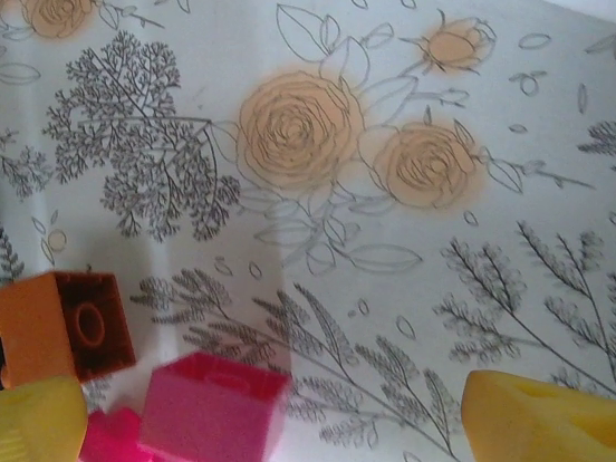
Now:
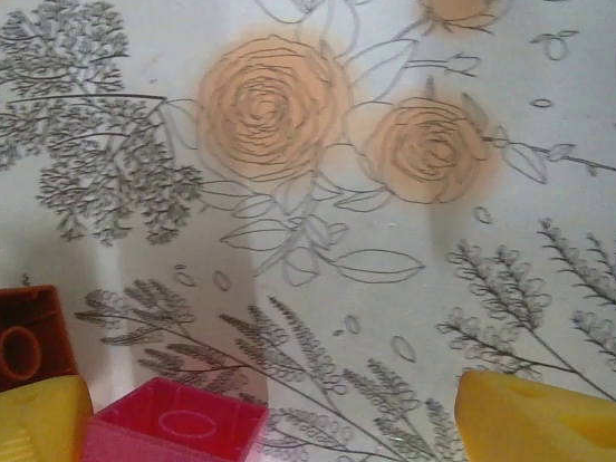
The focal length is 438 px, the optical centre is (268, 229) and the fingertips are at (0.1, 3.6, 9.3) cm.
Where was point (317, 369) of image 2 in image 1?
[333, 344]
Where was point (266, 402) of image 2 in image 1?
[289, 371]
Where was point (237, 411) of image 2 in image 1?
[265, 377]
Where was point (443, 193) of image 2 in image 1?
[438, 200]
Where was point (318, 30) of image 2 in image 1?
[337, 68]
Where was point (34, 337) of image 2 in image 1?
[99, 314]
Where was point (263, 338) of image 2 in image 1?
[288, 317]
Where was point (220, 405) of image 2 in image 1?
[251, 373]
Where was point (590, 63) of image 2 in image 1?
[557, 97]
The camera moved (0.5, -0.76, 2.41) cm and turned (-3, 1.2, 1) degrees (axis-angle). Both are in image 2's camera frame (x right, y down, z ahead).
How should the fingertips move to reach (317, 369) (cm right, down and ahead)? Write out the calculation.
Same point in image 1: (333, 344)
Lens distortion: small
With the camera's turn undone = (333, 344) rotated by (3, -1.2, -1) degrees = (325, 318)
Disparity in y = 318 − 369 = -51 px
Pixels from centre = 318 − 229 = 89 px
Depth = (focal length × move down − pixels from centre × move ahead) ÷ disparity = (438 × (-0.76) − 89 × 2.41) ÷ (-51) = (-332.88 − 214.49) ÷ (-51) = -547.37 ÷ (-51) = 10.7 cm
Right of the camera = (x − centre x) × depth ÷ focal length = (317 − 268) × 10.7 ÷ 438 = 1.2 cm
Down from the camera = (y − centre y) × depth ÷ focal length = (369 − 229) × 10.7 ÷ 438 = 3.4 cm
Offset = (right, down, depth) − fingertips = (1.2, 3.4, 10.7) − (0.1, 3.6, 9.3) = (1.1, -0.2, 1.4) cm
Between the fingers? maybe
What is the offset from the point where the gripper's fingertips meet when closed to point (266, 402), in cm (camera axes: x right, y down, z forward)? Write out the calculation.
Same point in image 1: (289, 371)
Lens distortion: small
With the camera's turn undone = (289, 371) rotated by (3, -1.2, -1) degrees = (282, 346)
Disparity in y = 346 − 402 = -56 px
Pixels from centre = 346 − 229 = 117 px
Depth = (focal length × move down − pixels from centre × move ahead) ÷ disparity = (438 × (-0.76) − 117 × 2.41) ÷ (-56) = (-332.88 − 281.97) ÷ (-56) = -614.85 ÷ (-56) = 11.0 cm
Right of the camera = (x − centre x) × depth ÷ focal length = (266 − 268) × 11.0 ÷ 438 = -0.1 cm
Down from the camera = (y − centre y) × depth ÷ focal length = (402 − 229) × 11.0 ÷ 438 = 4.3 cm
Offset = (right, down, depth) − fingertips = (-0.1, 4.3, 11.0) − (0.1, 3.6, 9.3) = (-0.2, 0.7, 1.7) cm
Between the fingers? maybe
